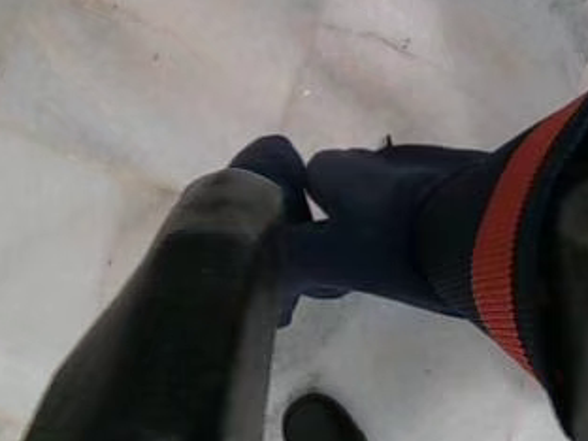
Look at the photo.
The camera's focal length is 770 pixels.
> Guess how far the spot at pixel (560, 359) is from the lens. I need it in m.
Around 0.081 m.
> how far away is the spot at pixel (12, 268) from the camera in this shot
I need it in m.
0.746 m from the camera.
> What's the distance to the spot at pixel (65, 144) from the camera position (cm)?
Maybe 74.5 cm.
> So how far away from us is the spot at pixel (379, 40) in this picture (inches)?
Depth: 29.8 in.
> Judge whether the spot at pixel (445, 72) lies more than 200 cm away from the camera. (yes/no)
No.
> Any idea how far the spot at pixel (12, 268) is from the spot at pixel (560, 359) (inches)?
It's about 28.6 in.
